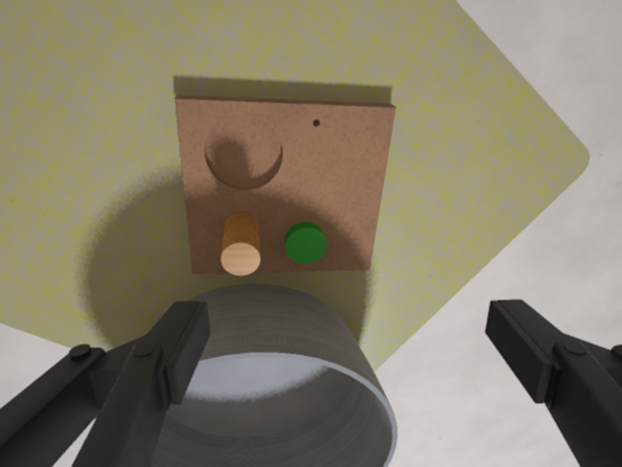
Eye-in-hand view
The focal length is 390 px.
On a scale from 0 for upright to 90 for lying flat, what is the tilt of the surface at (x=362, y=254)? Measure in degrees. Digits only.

90

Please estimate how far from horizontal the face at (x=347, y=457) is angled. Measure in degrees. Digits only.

83

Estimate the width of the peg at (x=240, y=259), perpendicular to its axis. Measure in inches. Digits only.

0.8

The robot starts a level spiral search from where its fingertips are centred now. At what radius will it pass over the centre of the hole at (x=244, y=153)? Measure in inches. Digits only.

1.4

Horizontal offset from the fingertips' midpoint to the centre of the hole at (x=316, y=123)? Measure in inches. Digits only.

1.2

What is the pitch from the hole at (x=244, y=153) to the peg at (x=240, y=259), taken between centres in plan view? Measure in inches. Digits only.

1.8

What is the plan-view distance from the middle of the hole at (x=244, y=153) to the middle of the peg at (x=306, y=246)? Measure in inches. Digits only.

2.6

